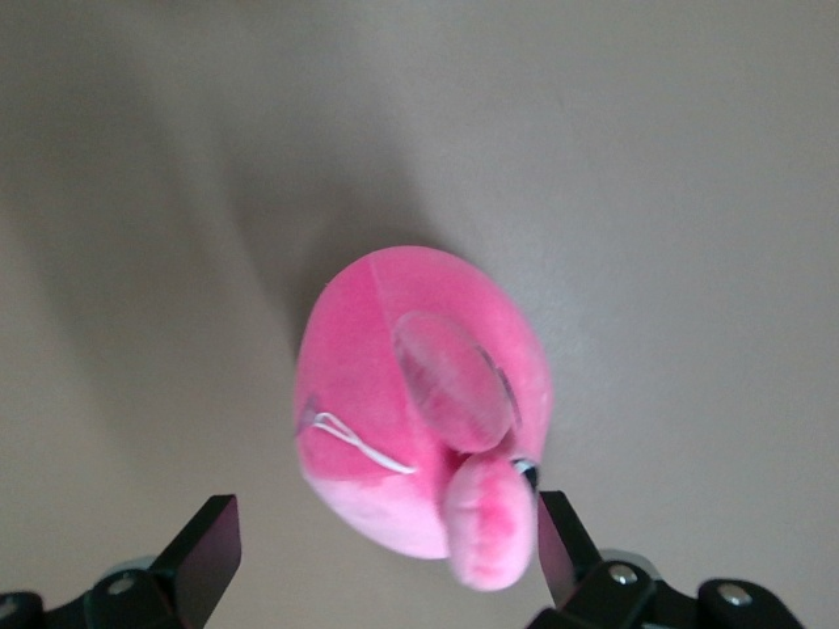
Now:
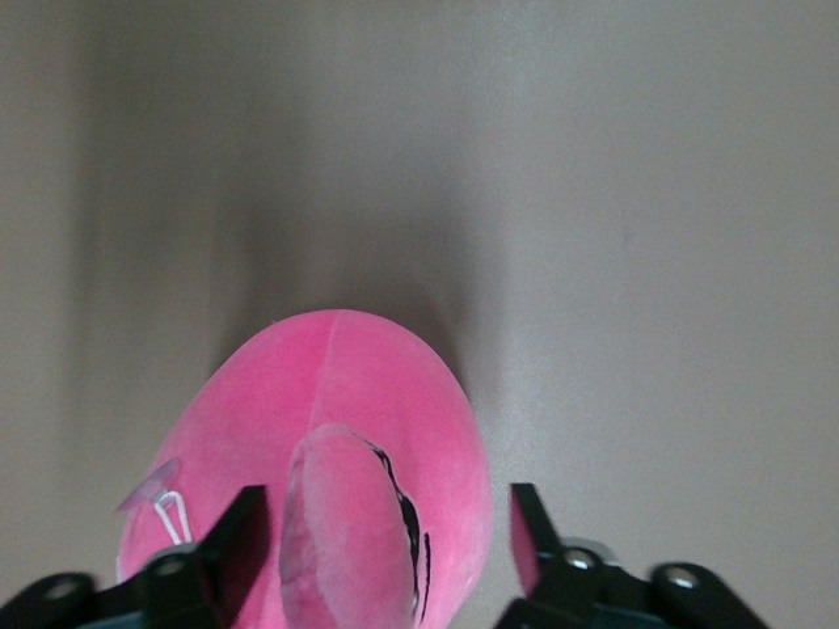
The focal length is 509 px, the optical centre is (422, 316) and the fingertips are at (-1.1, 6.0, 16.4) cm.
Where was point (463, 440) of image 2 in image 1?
[497, 301]
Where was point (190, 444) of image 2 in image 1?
[317, 381]
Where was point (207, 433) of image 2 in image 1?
[324, 369]
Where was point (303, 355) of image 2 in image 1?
[362, 293]
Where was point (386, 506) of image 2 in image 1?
[462, 336]
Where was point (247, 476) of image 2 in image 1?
[365, 379]
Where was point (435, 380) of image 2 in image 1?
[460, 271]
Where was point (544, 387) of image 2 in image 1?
[545, 247]
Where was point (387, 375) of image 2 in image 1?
[425, 279]
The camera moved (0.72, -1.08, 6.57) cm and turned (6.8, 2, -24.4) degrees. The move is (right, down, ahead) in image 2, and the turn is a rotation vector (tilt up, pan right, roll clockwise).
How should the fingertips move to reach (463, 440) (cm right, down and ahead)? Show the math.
In image 1: (497, 301)
Lens distortion: small
Corrected for the turn = (497, 301) rotated by (-6.8, -2, 24.4) degrees = (467, 388)
Disparity in y = 388 − 440 = -52 px
Pixels from centre = 388 − 316 = 72 px
Depth = (focal length × move down − pixels from centre × move ahead) / disparity = (509 × (-1.08) − 72 × 6.57) / (-52) = (-549.72 − 473.04) / (-52) = -1022.76 / (-52) = 19.7 cm
Right of the camera = (x − centre x) × depth / focal length = (463 − 422) × 19.7 / 509 = 1.6 cm
Down from the camera = (y − centre y) × depth / focal length = (440 − 316) × 19.7 / 509 = 4.8 cm
Offset = (right, down, depth) − fingertips = (1.6, 4.8, 19.7) − (-1.1, 6.0, 16.4) = (2.7, -1.2, 3.3) cm
Is that point where the fingertips would close? no
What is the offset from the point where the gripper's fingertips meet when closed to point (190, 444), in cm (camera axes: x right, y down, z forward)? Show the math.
In image 1: (317, 381)
Lens distortion: small
Corrected for the turn = (317, 381) rotated by (-6.8, -2, 24.4) degrees = (266, 388)
Disparity in x = 266 − 190 = 76 px
Pixels from centre = 266 − 422 = -156 px
Depth = (focal length × move right − pixels from centre × move ahead) / disparity = (509 × 0.72 − (-156) × 6.57) / 76 = (366.48 − (-1024.92)) / 76 = 1391.4 / 76 = 18.3 cm
Right of the camera = (x − centre x) × depth / focal length = (190 − 422) × 18.3 / 509 = -8.3 cm
Down from the camera = (y − centre y) × depth / focal length = (444 − 316) × 18.3 / 509 = 4.6 cm
Offset = (right, down, depth) − fingertips = (-8.3, 4.6, 18.3) − (-1.1, 6.0, 16.4) = (-7.2, -1.4, 1.9) cm
Is that point where the fingertips would close? no
